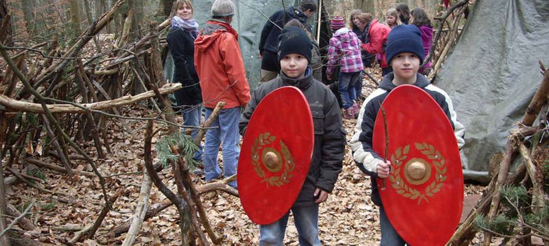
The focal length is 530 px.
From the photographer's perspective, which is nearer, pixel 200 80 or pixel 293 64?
pixel 293 64

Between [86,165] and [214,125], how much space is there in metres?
1.68

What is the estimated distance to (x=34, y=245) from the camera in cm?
364

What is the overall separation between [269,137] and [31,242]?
188 centimetres

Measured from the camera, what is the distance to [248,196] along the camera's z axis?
3.26 meters

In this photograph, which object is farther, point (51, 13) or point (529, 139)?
point (51, 13)

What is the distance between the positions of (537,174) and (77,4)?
12.2 metres

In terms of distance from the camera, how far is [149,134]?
10.4 ft

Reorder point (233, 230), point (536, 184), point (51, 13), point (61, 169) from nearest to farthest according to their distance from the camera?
point (536, 184)
point (233, 230)
point (61, 169)
point (51, 13)

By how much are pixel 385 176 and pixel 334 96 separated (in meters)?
0.60

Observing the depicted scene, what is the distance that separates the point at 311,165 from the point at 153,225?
6.34ft

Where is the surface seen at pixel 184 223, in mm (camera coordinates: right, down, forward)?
(-588, 662, 3451)

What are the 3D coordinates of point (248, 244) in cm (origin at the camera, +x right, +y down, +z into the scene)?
(-21, 98, 428)

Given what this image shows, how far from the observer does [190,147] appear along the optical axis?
3.38 metres

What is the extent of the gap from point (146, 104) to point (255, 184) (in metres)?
5.31

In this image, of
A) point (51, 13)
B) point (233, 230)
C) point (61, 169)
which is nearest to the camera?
point (233, 230)

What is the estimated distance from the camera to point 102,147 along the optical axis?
675cm

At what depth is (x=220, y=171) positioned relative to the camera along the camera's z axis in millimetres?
5574

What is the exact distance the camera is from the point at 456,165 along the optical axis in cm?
280

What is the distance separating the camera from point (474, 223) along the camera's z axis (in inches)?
116

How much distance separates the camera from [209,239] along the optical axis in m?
4.21

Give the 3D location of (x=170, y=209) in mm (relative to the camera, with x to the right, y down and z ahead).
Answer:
(-968, 807, 4887)

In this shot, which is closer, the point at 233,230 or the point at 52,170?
the point at 233,230
